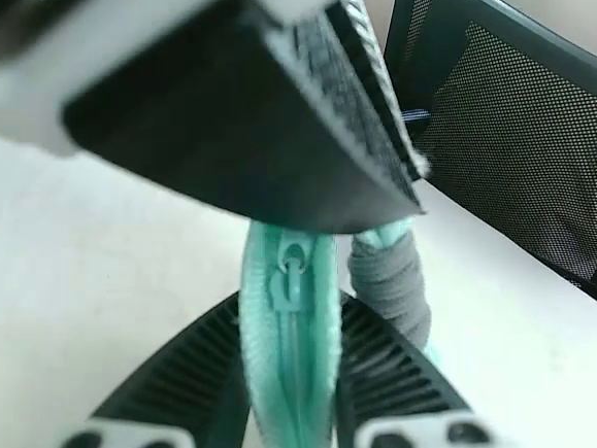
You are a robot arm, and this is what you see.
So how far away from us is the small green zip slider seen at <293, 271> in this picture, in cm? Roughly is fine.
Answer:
11
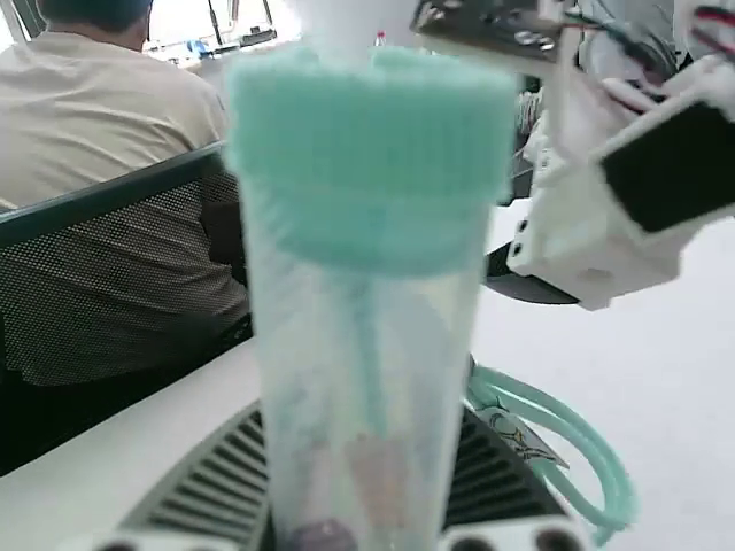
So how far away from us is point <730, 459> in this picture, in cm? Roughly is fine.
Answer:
29
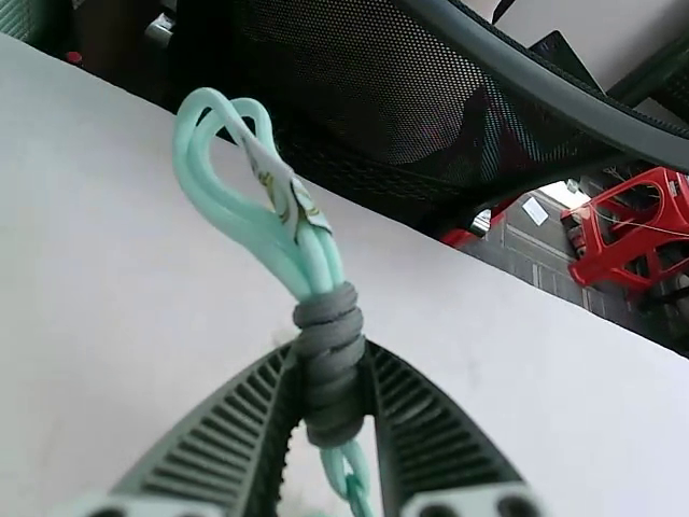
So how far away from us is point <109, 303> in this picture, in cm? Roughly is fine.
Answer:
33
